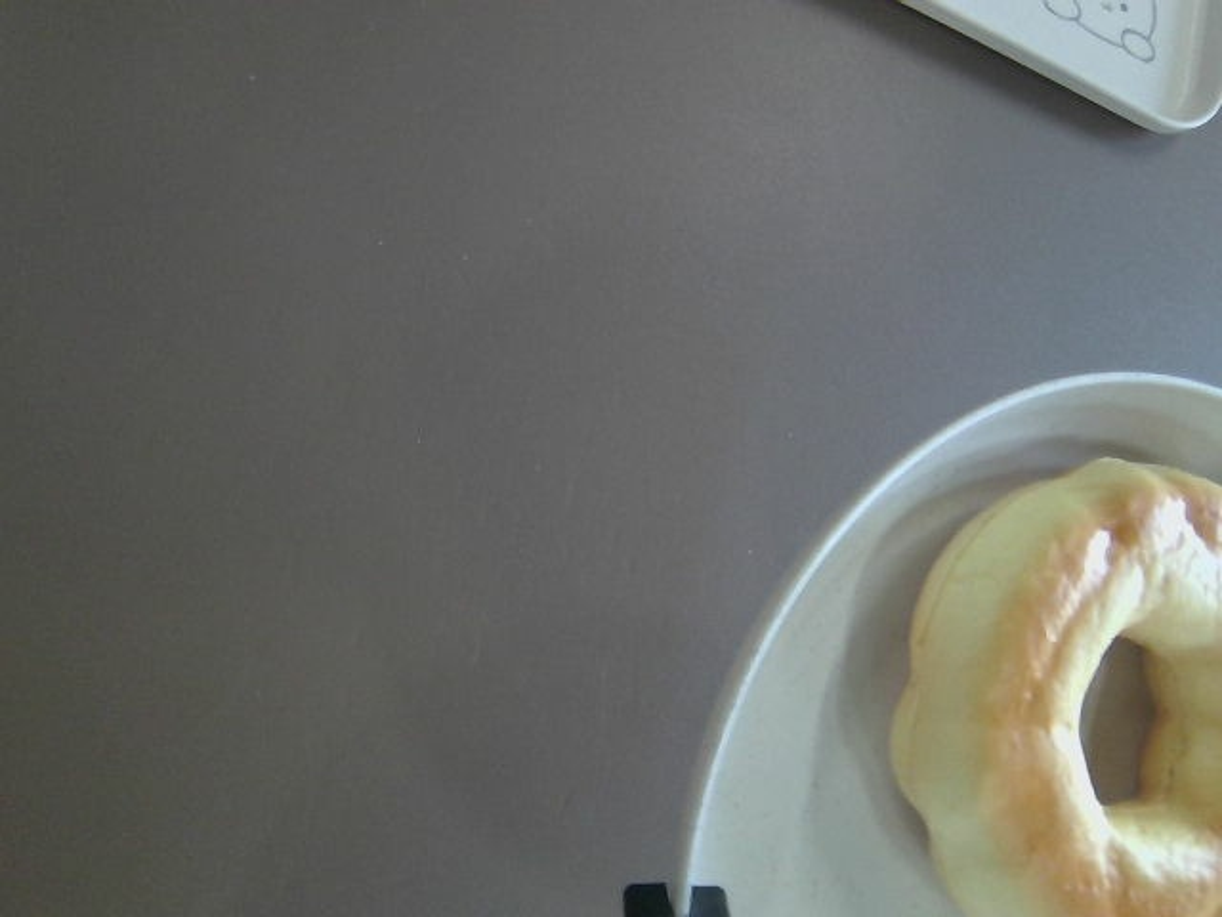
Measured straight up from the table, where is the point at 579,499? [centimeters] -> 0
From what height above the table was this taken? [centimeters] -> 28
